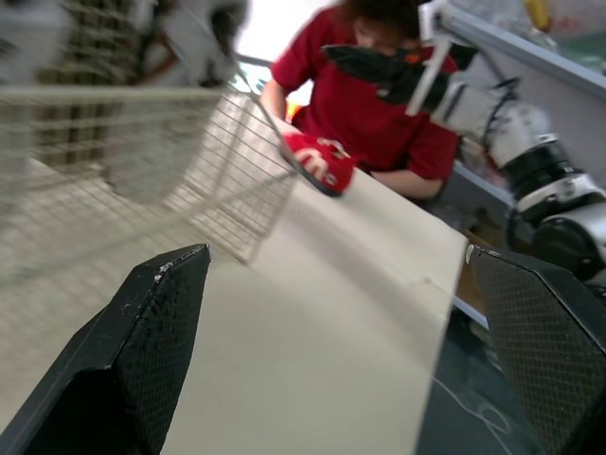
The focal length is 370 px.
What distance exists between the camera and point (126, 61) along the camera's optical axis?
0.238 m

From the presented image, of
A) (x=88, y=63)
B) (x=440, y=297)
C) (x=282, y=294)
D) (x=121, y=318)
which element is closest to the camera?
(x=121, y=318)

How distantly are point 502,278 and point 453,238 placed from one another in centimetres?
63.2

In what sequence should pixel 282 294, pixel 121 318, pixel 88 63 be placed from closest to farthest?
pixel 121 318
pixel 88 63
pixel 282 294

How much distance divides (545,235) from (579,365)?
0.322 metres

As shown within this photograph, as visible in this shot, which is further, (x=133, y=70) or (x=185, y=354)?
(x=133, y=70)

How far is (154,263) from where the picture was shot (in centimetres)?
7.9

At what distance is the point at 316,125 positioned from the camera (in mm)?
1015

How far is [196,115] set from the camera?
258mm

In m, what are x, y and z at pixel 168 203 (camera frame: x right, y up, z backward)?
(-0.136, 0.024, -0.374)

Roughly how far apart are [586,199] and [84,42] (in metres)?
0.420

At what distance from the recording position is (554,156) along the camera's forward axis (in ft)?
1.177

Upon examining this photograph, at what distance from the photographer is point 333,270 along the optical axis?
0.423 m

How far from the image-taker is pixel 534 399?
73mm

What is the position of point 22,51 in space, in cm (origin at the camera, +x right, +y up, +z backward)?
(-11.3, 7.1, -14.8)

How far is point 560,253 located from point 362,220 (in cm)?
28.6

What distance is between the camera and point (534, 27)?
1.264m

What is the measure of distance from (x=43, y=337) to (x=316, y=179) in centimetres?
42.7

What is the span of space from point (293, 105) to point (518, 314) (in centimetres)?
107.9

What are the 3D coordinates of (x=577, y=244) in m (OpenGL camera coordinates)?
(0.233, -0.014, -0.313)

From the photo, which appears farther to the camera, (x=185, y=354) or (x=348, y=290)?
(x=348, y=290)

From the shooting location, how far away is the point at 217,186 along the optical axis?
1.167 feet

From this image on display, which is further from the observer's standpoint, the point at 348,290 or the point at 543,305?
the point at 348,290
